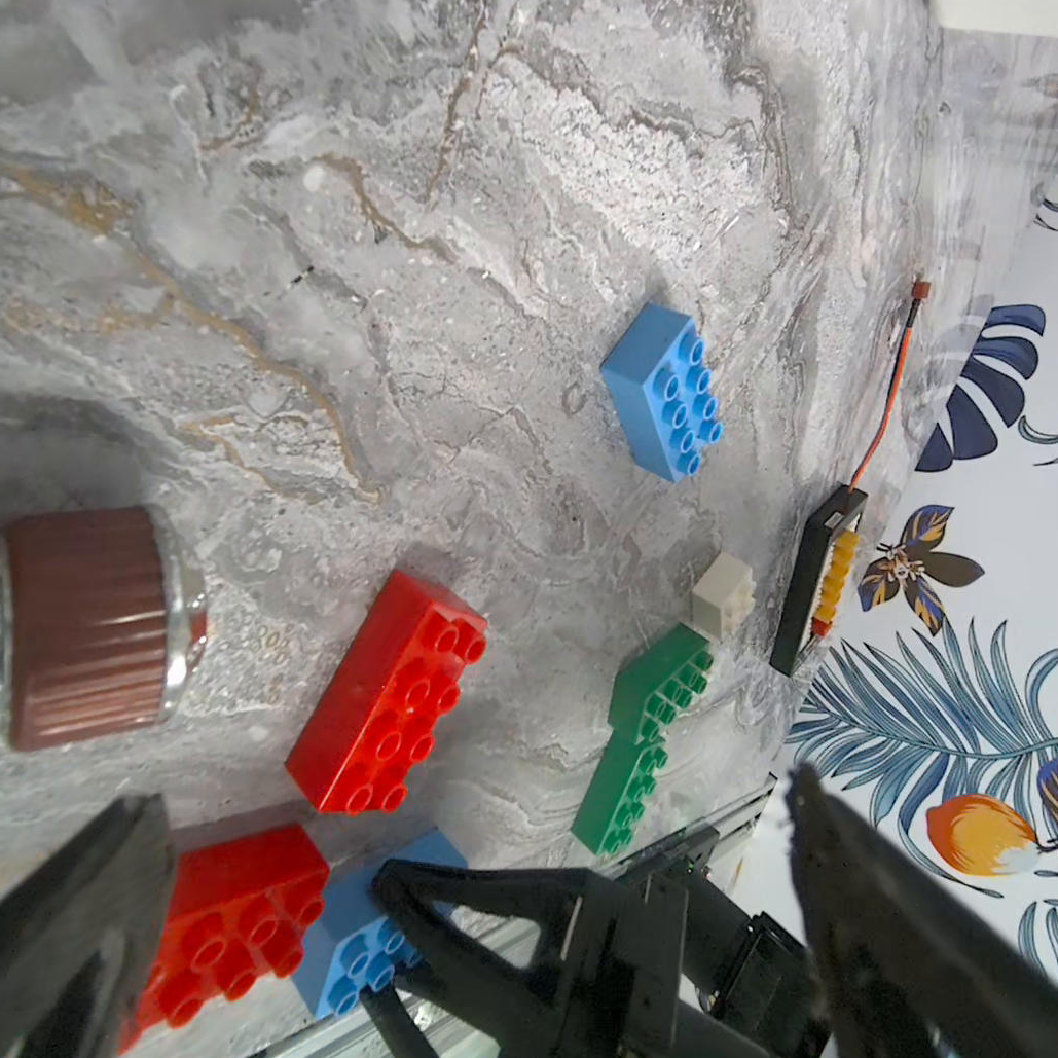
Looking from the bottom of the picture upward, is the blue brick at (657, 374) seen earlier than the red lego brick at (425, 636)?
no
If a vertical line swept across the image from left to right, which would it hit last: the red lego brick at (425, 636) or the blue brick at (657, 374)?
the blue brick
Which side of the red lego brick at (425, 636), left or right in the camera view, faces away from the blue brick at (657, 374)?
left
In a nearest-first ordering of the green brick at (664, 679) and the blue brick at (657, 374) by distance from the camera, would placing the blue brick at (657, 374) second be correct or wrong?
wrong
